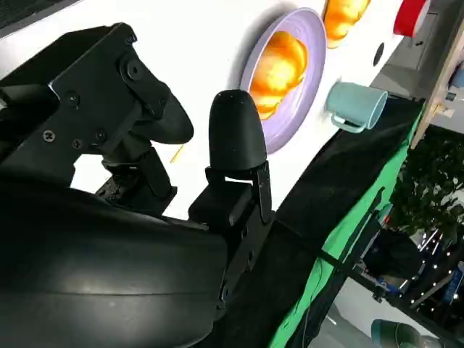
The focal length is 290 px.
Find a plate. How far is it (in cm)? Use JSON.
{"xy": [303, 23], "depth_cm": 36.2}
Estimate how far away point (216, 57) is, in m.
0.287
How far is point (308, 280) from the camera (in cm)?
81.3
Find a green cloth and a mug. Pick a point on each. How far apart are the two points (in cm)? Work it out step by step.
Green cloth: at (337, 239), depth ≈ 88.0 cm
Mug: at (358, 104), depth ≈ 53.4 cm
Offset in the image plane ≈ 34.4 cm
Depth offset = 88.0 - 53.4 = 34.6 cm
Distance = sqrt(offset in the image plane^2 + depth offset^2) = sqrt(34.4^2 + 34.6^2) = 48.8 cm
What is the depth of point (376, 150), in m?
0.973
